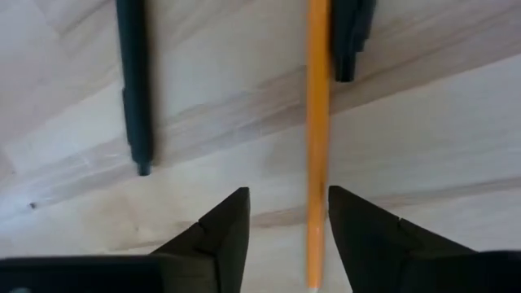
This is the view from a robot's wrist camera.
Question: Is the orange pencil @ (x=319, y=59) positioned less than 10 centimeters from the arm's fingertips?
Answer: Yes.

